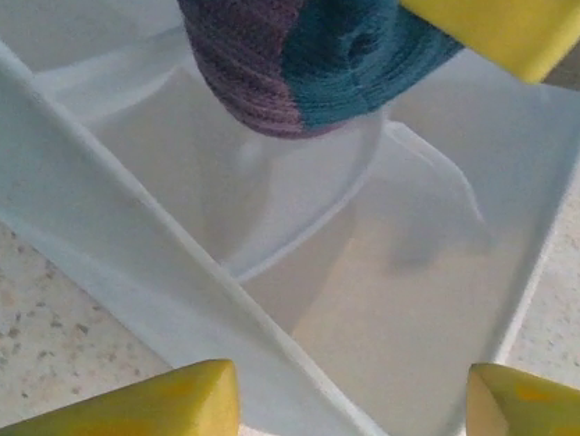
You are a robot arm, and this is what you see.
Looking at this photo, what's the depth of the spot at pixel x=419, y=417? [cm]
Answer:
14.9 cm, roughly.
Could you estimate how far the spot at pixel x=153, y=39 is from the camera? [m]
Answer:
Its depth is about 0.233 m.
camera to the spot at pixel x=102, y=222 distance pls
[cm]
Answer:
The depth is 13.0 cm.
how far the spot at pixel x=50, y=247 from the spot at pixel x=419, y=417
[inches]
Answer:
Best guess: 4.9 in.
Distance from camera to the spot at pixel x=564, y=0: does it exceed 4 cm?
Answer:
yes
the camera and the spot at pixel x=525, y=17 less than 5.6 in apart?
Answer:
yes
